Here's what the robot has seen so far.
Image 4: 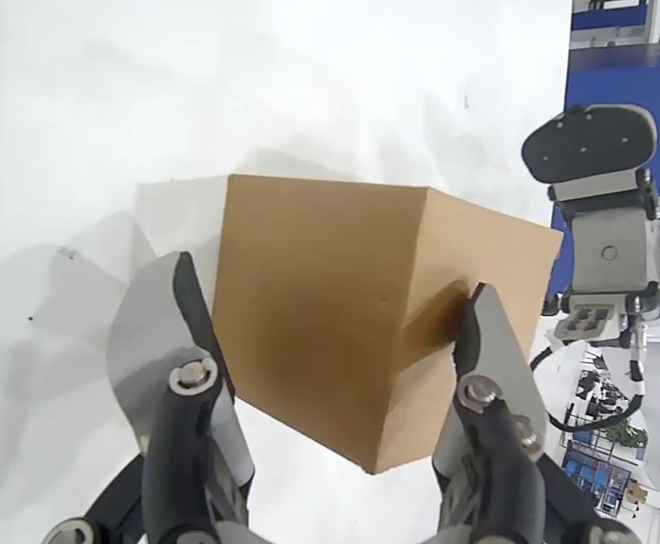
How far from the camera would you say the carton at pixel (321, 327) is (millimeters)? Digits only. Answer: 126
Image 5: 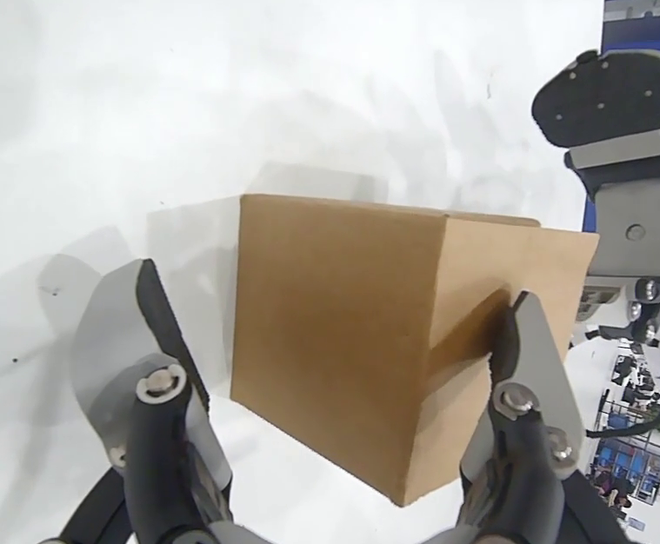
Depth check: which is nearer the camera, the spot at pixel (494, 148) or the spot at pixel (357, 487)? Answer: spot at pixel (357, 487)
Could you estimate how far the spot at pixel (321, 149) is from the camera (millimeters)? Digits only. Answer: 176
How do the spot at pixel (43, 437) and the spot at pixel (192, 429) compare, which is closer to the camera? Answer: spot at pixel (192, 429)
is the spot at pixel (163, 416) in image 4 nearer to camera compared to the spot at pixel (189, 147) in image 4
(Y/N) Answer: Y
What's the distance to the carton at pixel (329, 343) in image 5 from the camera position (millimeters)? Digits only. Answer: 128
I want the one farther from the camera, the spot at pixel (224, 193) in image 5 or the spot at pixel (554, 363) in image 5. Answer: spot at pixel (224, 193) in image 5
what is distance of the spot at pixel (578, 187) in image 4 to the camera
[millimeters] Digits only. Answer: 227
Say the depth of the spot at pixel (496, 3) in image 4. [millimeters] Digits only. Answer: 309
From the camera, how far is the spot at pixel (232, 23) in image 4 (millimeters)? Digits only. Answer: 147
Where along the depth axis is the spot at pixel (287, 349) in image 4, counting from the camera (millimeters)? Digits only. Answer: 136
